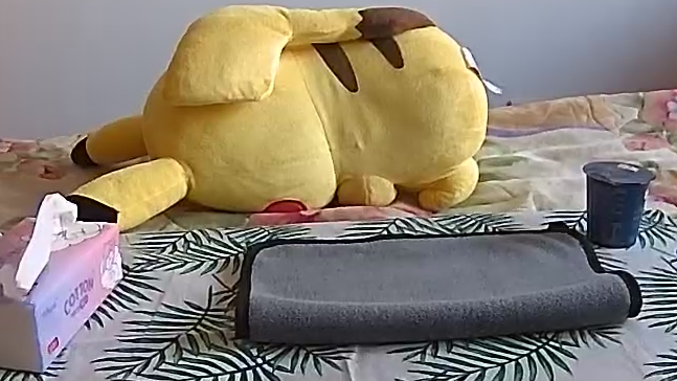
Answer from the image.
Question: If this photo were printed mirror-reversed across a two-page spread, which page would the dark blue cup be on, right or left?
Options: left | right
Answer: left

Question: If the arm must approach the dark blue cup from the side without crossing over the yellow plush toy in the image, should it come from the left or right?
Options: right | left
Answer: right

Question: Suppose the image is mirrored top-to-bottom; is the yellow plush toy then positioned lower in it than the dark blue cup?
Options: no | yes
Answer: yes

